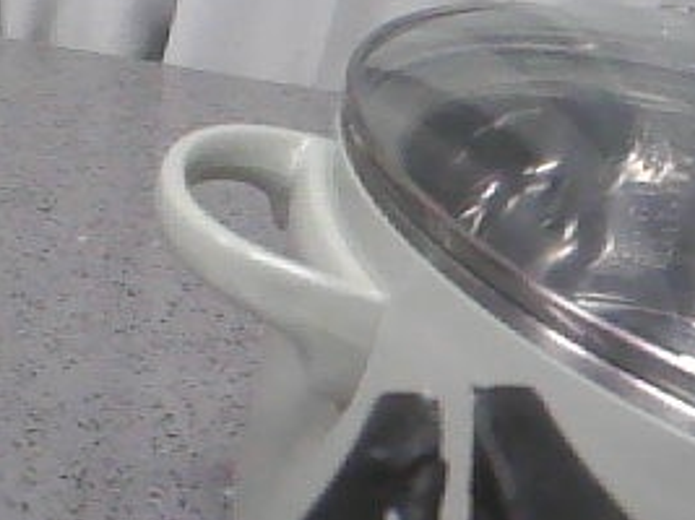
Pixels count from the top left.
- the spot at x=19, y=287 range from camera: 18.1 in
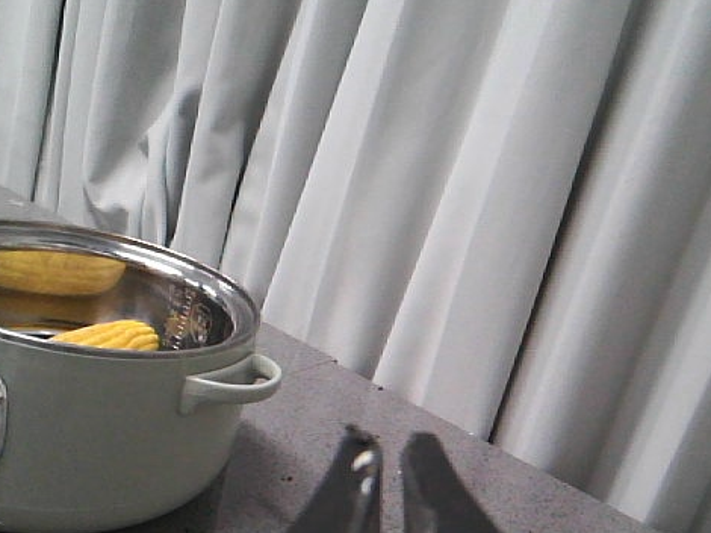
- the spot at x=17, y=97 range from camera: 46.1 in
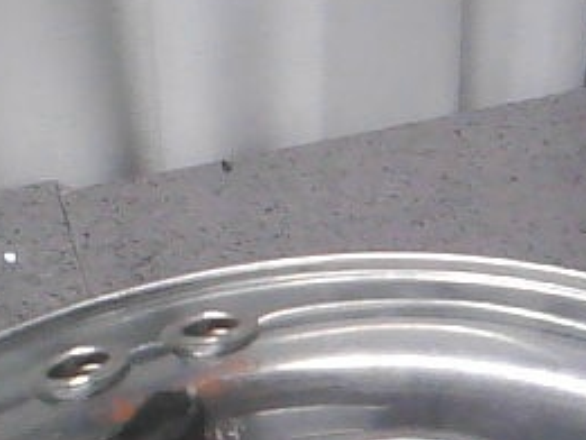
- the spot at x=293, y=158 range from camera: 20.7 in
